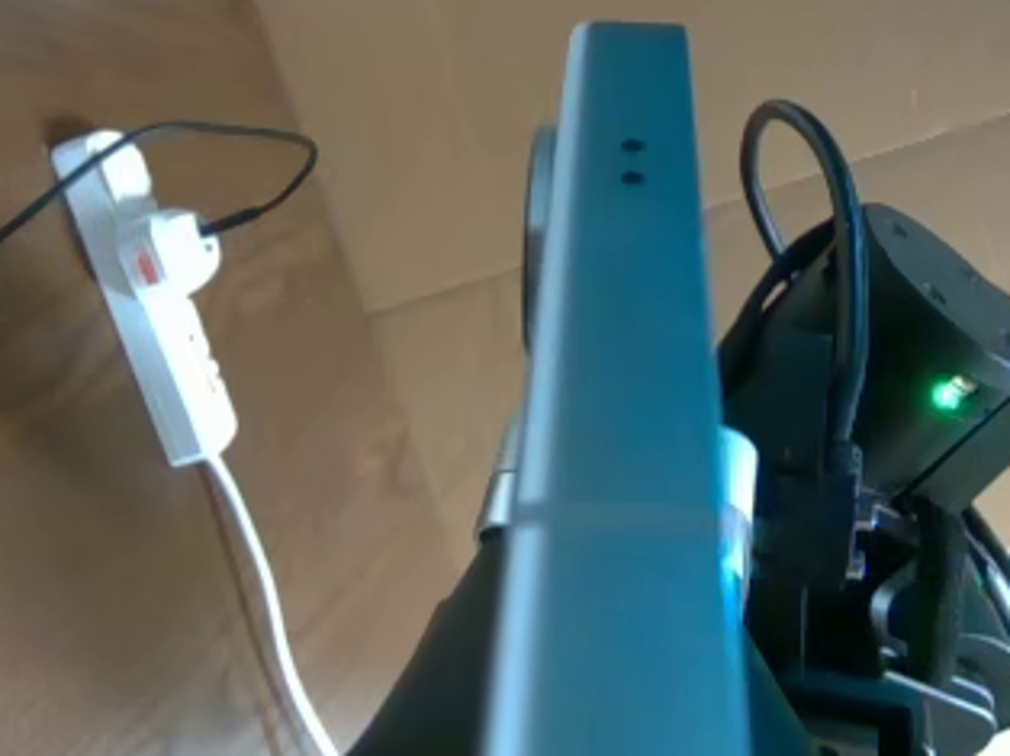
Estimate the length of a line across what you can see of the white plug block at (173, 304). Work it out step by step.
Actual span ≈ 19.1 cm
Endpoints: (115, 156), (227, 440)
Span in pixels = √((227 - 115)² + (440 - 156)²) = 305 px
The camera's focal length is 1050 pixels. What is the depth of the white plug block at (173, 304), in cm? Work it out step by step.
Depth = focal length · actual span / span in pixels = 1050 · 19.1 / 305 = 65.8 cm
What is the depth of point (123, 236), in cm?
61.7
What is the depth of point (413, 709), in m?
0.064
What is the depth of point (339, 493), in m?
0.872
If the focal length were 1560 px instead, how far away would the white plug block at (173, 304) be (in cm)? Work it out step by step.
Depth = focal length · actual span / span in pixels = 1560 · 19.1 / 305 = 97.7 cm
